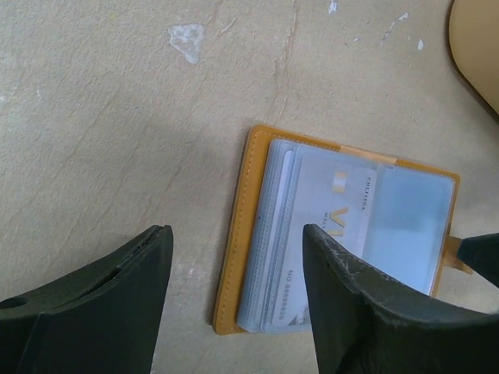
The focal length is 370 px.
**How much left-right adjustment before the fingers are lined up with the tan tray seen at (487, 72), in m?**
Right by 0.153 m.

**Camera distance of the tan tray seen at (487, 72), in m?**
0.229 m.

